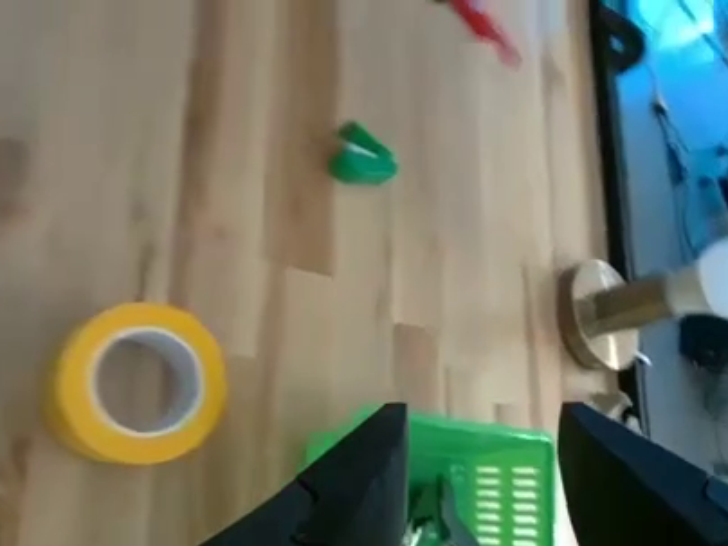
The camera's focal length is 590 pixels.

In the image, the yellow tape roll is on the left.
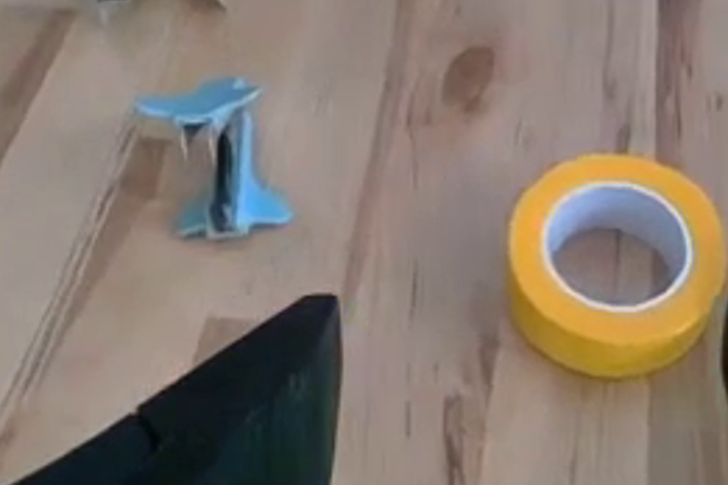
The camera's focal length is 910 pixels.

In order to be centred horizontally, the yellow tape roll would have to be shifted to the left.
